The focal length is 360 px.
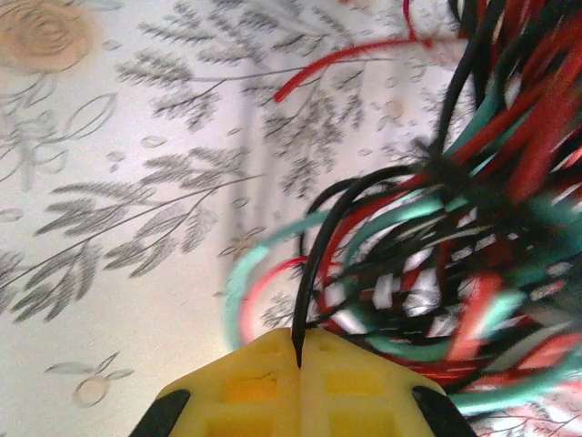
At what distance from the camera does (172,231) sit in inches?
4.77

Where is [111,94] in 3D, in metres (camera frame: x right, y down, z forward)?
(-0.063, -0.043, 0.120)

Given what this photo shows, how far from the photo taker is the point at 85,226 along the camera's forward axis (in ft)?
0.366

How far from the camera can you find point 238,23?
142 millimetres

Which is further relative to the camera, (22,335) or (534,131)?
(22,335)

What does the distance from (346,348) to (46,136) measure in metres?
0.111

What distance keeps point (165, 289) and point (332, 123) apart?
0.094 m

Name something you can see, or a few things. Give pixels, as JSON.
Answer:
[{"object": "black strand", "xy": [314, 264]}]

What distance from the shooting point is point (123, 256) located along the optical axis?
0.114 metres

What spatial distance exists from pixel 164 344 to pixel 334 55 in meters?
0.136

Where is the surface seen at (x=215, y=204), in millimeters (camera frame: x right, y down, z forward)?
(-28, -5, 128)

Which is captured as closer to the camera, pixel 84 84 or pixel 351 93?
pixel 84 84

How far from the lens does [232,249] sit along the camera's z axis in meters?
0.128

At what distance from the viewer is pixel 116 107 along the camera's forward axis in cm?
12.0

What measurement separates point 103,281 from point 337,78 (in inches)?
4.83

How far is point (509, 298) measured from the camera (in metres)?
0.084

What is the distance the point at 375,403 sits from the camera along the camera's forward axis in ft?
0.194

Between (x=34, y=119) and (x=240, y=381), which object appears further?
(x=34, y=119)
